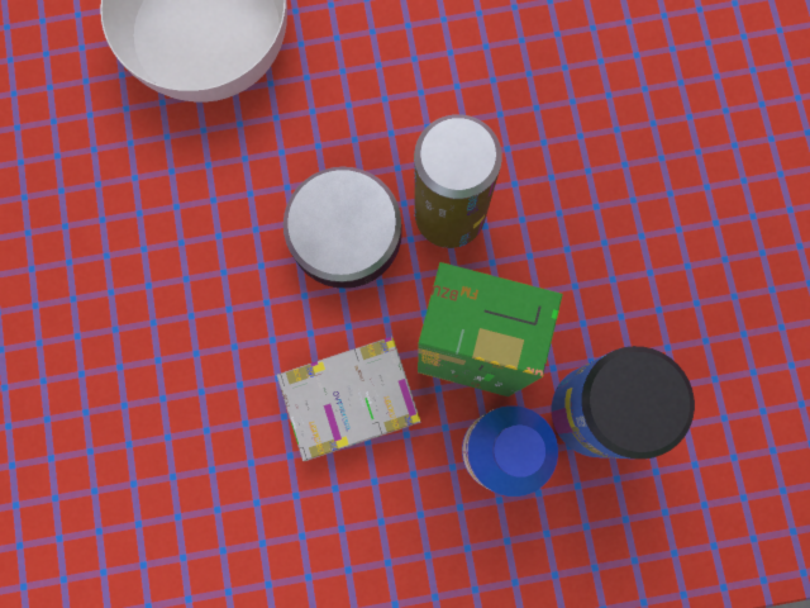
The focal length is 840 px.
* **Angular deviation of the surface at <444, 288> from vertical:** 90 degrees
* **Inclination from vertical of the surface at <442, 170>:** 90 degrees
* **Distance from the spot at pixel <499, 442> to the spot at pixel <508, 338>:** 7.8 cm
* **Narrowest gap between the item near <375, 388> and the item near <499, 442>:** 3.3 cm
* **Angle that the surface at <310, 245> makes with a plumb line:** 90 degrees
